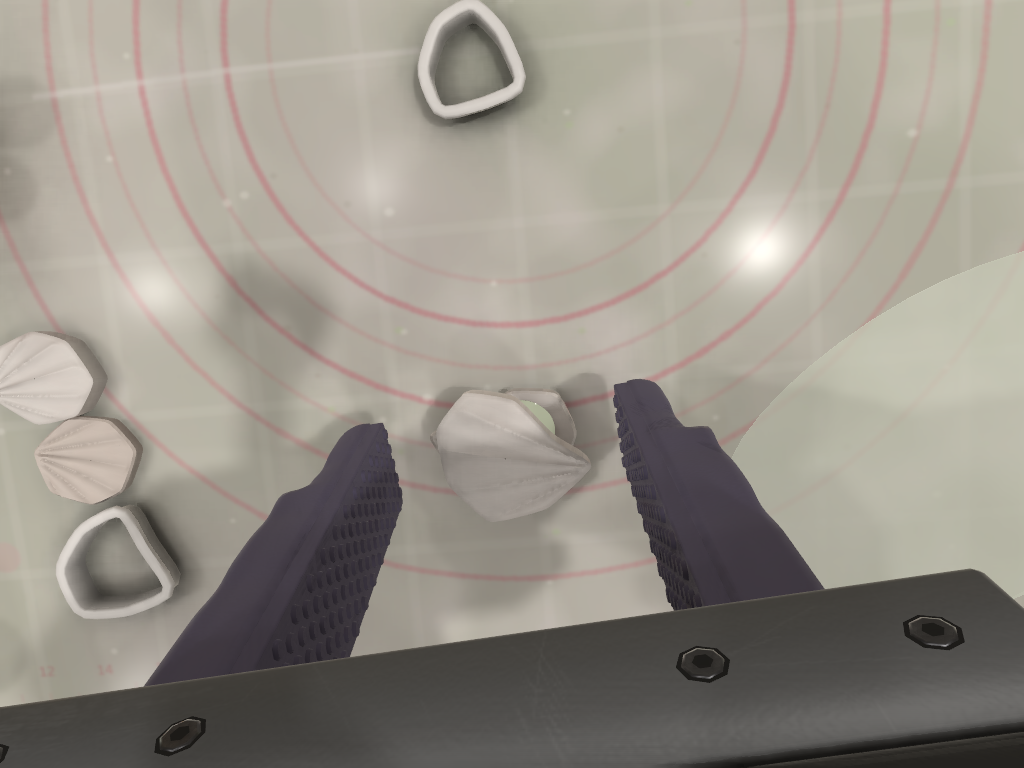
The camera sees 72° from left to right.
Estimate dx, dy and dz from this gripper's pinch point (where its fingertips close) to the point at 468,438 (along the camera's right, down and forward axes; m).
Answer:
(-0.010, -0.001, 0.004)

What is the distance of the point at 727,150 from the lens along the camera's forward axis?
20.1cm

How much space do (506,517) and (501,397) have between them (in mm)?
33

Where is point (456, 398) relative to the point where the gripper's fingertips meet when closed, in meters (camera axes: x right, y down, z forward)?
(-0.015, -0.012, 0.030)

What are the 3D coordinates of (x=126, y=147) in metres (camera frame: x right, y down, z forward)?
(-0.115, -0.070, 0.209)

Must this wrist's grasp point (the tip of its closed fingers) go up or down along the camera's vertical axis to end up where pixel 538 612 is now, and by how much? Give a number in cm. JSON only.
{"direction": "down", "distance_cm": 5.7}

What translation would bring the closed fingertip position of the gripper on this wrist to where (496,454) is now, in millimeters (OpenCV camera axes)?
(-2, 3, 3)

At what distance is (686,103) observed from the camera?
200 millimetres

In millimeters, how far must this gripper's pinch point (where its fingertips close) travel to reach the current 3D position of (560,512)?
44

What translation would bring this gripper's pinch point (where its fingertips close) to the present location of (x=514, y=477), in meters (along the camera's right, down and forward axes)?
(0.002, 0.009, 0.004)

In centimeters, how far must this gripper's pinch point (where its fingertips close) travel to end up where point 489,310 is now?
4.6

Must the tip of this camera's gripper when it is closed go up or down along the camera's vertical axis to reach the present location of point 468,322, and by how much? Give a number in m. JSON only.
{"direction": "up", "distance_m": 0.035}

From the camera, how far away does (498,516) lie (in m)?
0.19

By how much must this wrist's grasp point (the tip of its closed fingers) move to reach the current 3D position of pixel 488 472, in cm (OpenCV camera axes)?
(-0.5, 0.8, 0.5)

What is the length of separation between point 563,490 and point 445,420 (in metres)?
0.04

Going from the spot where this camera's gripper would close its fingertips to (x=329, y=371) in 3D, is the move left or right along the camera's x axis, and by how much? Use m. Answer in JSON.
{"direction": "left", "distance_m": 0.054}

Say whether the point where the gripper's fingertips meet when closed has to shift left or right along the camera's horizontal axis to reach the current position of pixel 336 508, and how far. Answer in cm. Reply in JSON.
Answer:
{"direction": "left", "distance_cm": 3.3}

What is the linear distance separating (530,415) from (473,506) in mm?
30

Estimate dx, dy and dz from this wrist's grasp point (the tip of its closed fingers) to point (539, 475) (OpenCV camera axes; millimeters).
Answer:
(9, 9, 4)

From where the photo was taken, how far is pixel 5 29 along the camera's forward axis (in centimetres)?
20.6
